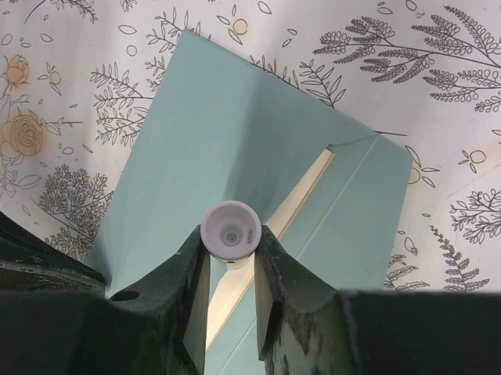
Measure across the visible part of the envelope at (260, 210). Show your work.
True size ≈ 14.9 cm
Opposite edges: (130, 156), (387, 264)
Size in the image = √((387 - 130)² + (264 - 156)²) = 279 px
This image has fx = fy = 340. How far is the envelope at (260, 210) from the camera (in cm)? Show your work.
Distance from the camera = focal length × true size / size in the image = 340 × 14.9 / 279 = 18.2 cm
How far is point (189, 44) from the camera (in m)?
0.174
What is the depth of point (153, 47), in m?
0.180
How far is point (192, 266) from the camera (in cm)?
9.8
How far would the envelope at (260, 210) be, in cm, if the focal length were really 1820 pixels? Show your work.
Distance from the camera = focal length × true size / size in the image = 1820 × 14.9 / 279 = 97.2 cm
